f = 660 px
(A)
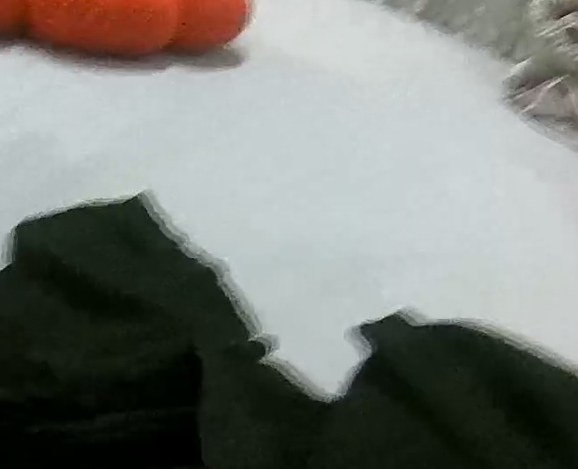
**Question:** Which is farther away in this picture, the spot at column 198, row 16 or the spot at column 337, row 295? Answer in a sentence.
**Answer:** Given the spot at column 198, row 16 and the spot at column 337, row 295, the farther one from the lens is the spot at column 198, row 16.

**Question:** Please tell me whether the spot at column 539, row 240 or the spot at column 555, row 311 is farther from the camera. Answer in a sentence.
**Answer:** Given the spot at column 539, row 240 and the spot at column 555, row 311, the farther one from the lens is the spot at column 539, row 240.

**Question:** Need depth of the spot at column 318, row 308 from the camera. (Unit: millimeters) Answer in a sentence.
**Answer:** The range from the camera to the spot at column 318, row 308 is 323 mm.

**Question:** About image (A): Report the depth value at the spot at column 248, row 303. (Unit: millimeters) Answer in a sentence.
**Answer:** The spot at column 248, row 303 lies at roughly 306 mm from the camera.

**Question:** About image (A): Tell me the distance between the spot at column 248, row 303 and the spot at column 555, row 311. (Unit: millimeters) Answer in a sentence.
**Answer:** Measured in 3D, the distance from the spot at column 248, row 303 to the spot at column 555, row 311 is 226 mm.

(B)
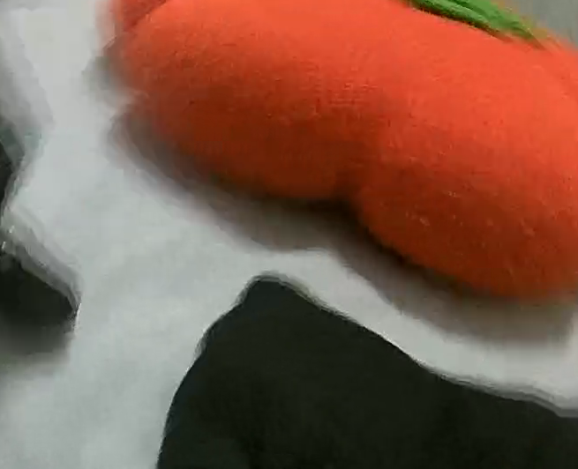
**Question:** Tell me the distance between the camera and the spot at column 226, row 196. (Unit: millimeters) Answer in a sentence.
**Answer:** In this image, the depth of the spot at column 226, row 196 is roughly 299 mm.

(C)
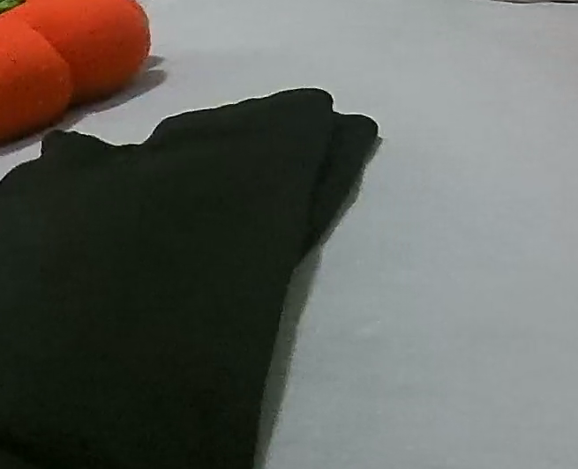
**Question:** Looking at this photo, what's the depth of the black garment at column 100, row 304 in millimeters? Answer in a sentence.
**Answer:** Relative to the camera, the black garment at column 100, row 304 sits at a depth of 238 mm.

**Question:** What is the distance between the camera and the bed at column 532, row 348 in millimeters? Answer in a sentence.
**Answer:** The estimated depth of the bed at column 532, row 348 from the camera is 199 mm.

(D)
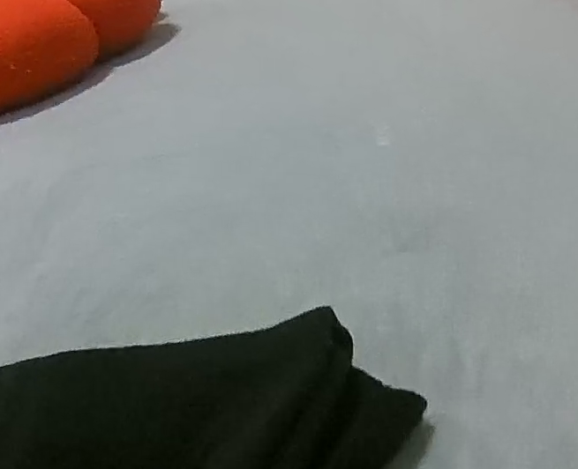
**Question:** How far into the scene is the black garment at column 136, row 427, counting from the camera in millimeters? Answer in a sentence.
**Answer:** The scene depth at the black garment at column 136, row 427 is 152 mm.

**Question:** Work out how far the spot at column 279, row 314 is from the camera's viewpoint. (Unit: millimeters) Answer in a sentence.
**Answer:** The spot at column 279, row 314 is at a depth of 241 mm.

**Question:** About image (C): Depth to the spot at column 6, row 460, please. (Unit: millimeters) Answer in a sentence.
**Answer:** The camera is separated from the spot at column 6, row 460 by 168 mm.

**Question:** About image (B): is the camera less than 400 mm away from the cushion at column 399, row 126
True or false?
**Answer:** True

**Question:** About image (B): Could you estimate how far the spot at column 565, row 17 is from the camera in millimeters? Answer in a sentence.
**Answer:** The distance from the camera to the spot at column 565, row 17 comes out to 1990 mm.

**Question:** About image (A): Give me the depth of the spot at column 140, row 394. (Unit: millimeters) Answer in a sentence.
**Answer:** The spot at column 140, row 394 has a depth from the camera of 174 mm.

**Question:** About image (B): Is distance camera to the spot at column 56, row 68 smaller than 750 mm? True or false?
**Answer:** True

